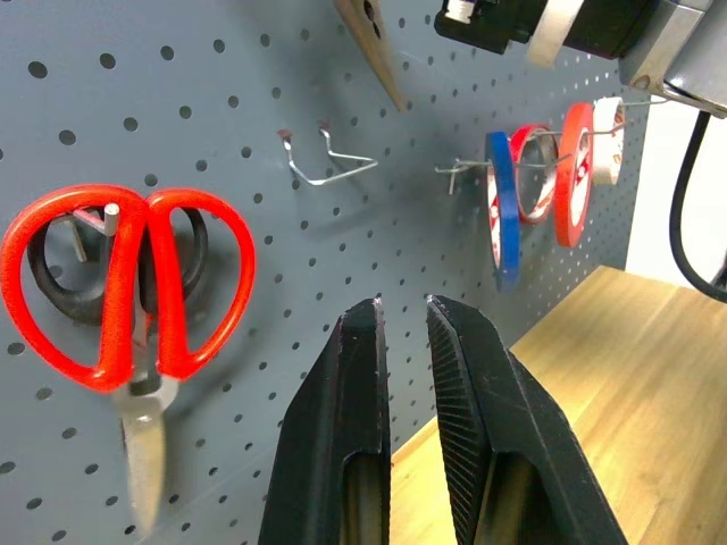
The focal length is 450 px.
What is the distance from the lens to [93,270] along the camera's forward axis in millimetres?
187

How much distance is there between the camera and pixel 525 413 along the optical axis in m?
0.065

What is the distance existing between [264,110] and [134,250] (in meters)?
0.097

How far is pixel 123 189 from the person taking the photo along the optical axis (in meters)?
0.171

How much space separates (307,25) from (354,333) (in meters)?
0.203

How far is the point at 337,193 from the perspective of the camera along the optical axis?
268 millimetres

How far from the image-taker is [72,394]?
0.650 feet

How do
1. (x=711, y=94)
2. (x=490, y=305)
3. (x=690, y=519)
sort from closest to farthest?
(x=711, y=94) < (x=690, y=519) < (x=490, y=305)

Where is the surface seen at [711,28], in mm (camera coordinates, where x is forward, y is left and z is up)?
(147, -118, 84)

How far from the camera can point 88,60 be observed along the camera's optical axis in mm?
171

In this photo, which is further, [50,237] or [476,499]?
[50,237]

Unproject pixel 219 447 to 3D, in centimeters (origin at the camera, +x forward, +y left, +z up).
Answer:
(26.4, 8.3, -10.1)

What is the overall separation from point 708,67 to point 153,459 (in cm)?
28.9

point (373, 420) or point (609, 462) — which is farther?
point (609, 462)

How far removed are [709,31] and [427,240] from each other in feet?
0.681

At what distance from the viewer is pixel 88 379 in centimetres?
18.7

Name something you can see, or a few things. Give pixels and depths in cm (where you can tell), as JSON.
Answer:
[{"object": "bare hook", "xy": [318, 182]}, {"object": "red-handled scissors", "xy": [124, 285], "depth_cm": 17.3}]

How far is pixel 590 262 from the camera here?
593 millimetres
